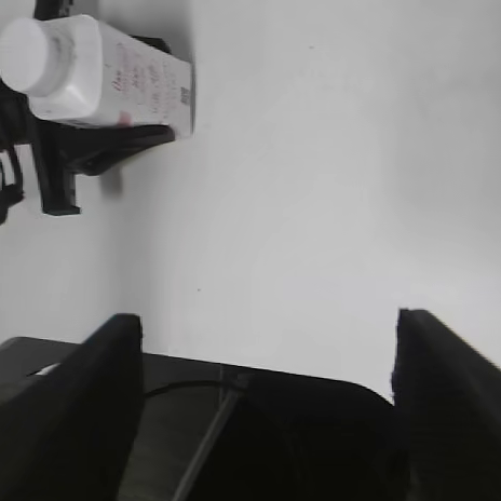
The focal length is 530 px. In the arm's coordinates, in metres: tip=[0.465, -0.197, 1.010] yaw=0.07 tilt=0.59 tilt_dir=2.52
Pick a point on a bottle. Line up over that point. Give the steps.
Bottle: at (100, 77)
Where the gripper would land: (433, 256)
Error right in the picture ≈ -0.171 m
Error up in the picture ≈ 0.105 m
Picture right, in the arm's axes = (cos(yaw), sin(yaw)) = (cos(0.07), sin(0.07)) = (0.998, 0.070)
Picture up, in the arm's axes = (-sin(yaw), cos(yaw)) = (-0.070, 0.998)
Move = error right · picture right + error up · picture up = -0.171 · (0.998, 0.070) + 0.105 · (-0.070, 0.998) = (-0.178, 0.093) m
New position = tip + move = (0.465, -0.197) + (-0.178, 0.093) = (0.287, -0.104) m
Length of the move = √((-0.178)² + 0.093²) = 0.201 m
Lined up before moving (within 0.02 m)? 0.201 ≥ 0.02, so no
